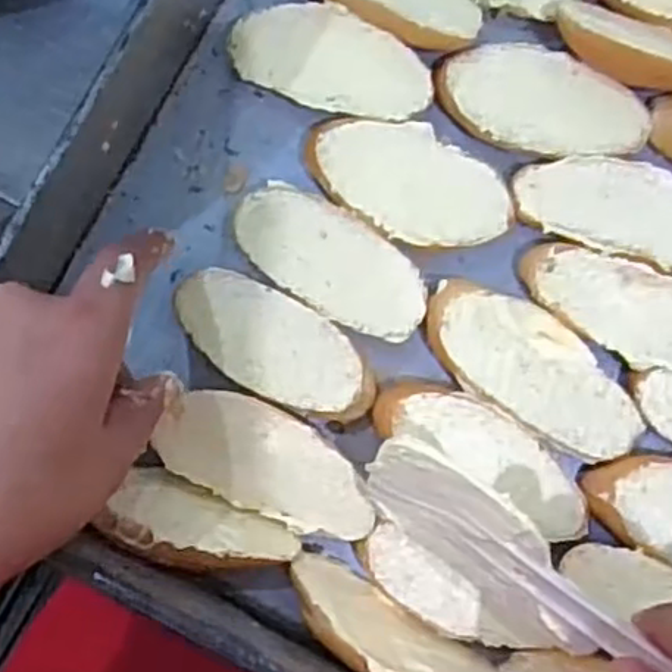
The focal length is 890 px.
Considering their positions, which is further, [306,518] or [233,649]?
[306,518]

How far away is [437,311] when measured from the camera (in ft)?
1.215

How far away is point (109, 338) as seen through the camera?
27.6 cm

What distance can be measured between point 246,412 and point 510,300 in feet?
0.394

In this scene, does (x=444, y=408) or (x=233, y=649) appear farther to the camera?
(x=444, y=408)

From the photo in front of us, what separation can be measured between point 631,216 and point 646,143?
3.6 centimetres

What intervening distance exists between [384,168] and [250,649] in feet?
0.637

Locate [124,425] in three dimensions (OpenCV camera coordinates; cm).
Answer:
(-7.2, 3.0, 30.1)

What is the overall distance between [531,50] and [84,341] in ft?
0.762

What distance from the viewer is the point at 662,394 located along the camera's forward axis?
37.5 cm

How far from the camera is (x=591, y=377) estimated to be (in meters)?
0.376

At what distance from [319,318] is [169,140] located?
0.102m

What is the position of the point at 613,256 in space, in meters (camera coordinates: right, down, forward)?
(0.116, -0.033, 0.373)

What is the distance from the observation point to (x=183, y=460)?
0.356 metres

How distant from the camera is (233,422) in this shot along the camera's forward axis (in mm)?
353

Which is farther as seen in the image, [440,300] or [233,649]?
[440,300]

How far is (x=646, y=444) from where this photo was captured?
38.9cm

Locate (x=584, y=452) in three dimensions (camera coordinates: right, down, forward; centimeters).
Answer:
(10.3, 4.8, 37.1)

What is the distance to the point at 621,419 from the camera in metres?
0.376

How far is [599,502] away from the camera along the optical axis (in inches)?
14.74

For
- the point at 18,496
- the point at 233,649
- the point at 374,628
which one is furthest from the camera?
the point at 374,628

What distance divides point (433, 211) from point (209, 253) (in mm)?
98

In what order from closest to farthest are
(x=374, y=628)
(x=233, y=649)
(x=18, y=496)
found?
(x=18, y=496), (x=233, y=649), (x=374, y=628)
